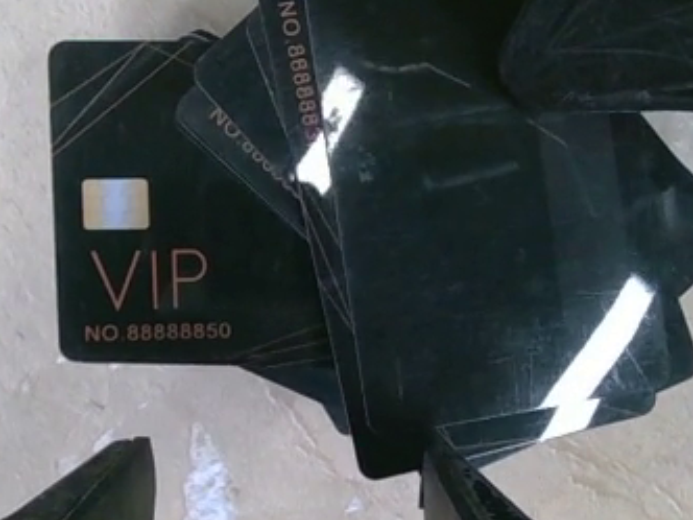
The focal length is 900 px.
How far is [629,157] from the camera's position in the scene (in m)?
0.14

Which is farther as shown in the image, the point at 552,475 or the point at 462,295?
the point at 552,475

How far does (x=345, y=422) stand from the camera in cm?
16.0

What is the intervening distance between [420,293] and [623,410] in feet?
0.13

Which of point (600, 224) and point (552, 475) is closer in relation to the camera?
point (600, 224)

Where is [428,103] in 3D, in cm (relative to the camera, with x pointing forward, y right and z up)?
(14.3, 1.3, 2.4)

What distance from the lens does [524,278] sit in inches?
5.67

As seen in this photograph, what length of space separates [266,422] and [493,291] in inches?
3.06

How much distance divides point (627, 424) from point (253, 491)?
0.285 feet

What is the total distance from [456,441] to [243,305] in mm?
43

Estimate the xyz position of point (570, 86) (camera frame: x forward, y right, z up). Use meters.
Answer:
(0.135, 0.033, 0.025)

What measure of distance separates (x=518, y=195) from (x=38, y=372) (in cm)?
11.7

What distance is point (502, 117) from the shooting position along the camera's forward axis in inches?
5.64

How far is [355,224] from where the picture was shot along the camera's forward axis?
14.4 cm

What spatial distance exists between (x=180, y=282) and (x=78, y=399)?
63 millimetres

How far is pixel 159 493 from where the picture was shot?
0.21 m

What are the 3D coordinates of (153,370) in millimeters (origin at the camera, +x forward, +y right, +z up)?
(198, -43, -25)

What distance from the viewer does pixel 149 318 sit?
0.15 m

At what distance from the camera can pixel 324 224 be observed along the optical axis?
14.6 cm

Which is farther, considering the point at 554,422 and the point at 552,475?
the point at 552,475

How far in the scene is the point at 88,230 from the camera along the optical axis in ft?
0.50
